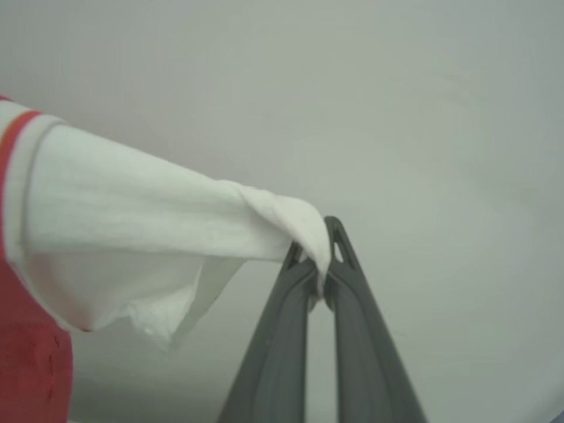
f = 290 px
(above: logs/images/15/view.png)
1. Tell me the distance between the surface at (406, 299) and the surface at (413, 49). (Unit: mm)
353
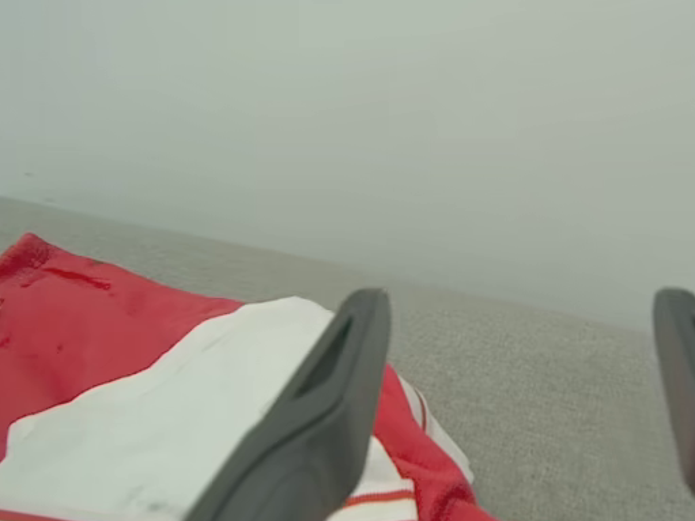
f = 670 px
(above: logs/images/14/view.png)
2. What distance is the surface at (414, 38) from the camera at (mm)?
597
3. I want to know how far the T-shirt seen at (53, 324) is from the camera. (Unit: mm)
370
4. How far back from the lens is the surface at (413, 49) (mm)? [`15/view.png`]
299
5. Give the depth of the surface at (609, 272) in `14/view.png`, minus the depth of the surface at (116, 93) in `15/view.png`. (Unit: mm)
257
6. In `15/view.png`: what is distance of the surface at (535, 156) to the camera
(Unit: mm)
342
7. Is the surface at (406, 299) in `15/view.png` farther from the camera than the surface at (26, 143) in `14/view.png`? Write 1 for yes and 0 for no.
0
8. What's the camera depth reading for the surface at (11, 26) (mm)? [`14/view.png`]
802
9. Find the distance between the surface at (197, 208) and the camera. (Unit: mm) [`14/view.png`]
780
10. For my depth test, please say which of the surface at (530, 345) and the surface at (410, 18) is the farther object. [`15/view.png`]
surface at (530, 345)
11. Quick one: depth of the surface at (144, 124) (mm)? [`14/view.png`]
770
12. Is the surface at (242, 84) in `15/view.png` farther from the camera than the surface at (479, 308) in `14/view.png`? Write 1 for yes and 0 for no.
0
